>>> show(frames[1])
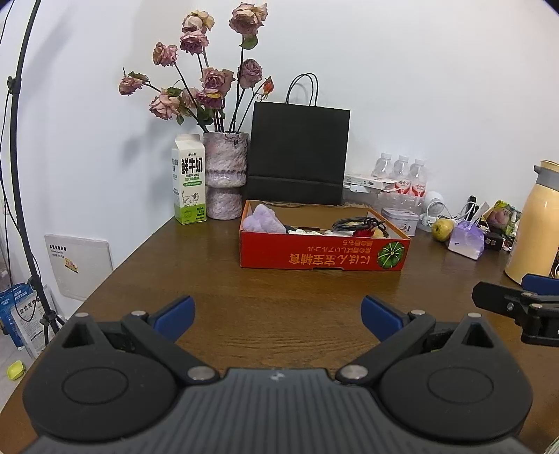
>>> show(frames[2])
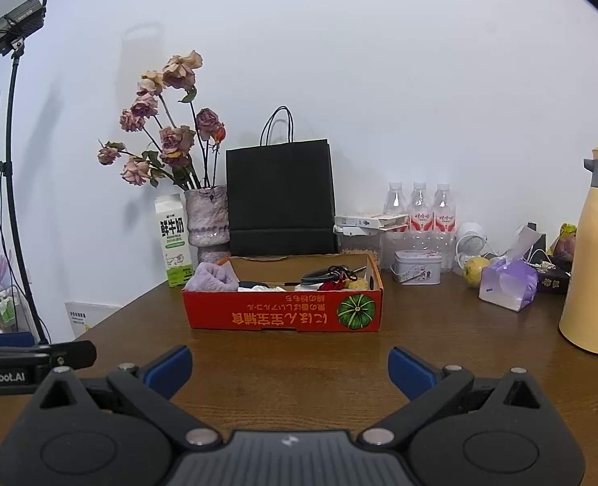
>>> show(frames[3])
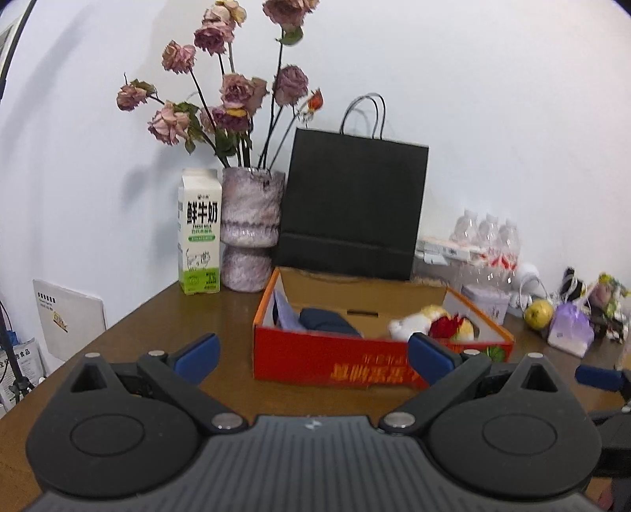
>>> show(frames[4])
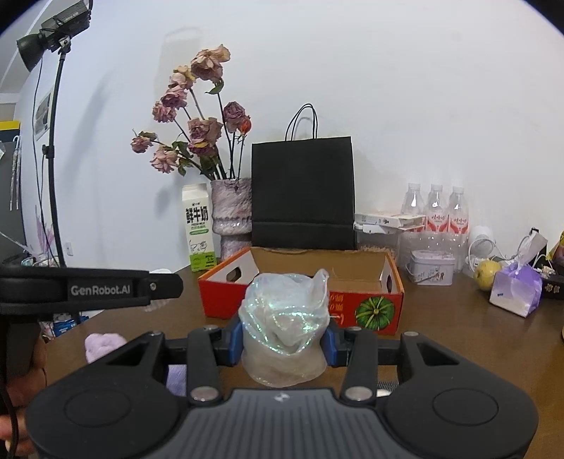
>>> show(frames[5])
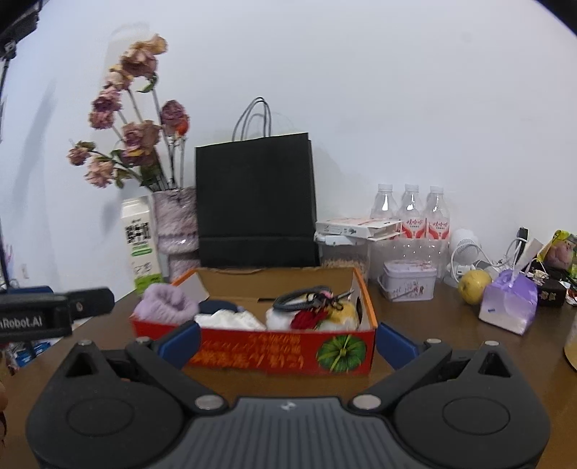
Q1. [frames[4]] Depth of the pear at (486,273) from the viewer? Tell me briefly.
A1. It's about 43.7 cm away.

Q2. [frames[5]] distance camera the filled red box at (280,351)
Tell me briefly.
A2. It's about 30.2 cm away.

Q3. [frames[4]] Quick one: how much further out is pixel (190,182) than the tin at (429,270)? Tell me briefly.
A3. Approximately 29.6 cm.

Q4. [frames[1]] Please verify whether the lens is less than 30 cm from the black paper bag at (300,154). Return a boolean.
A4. False

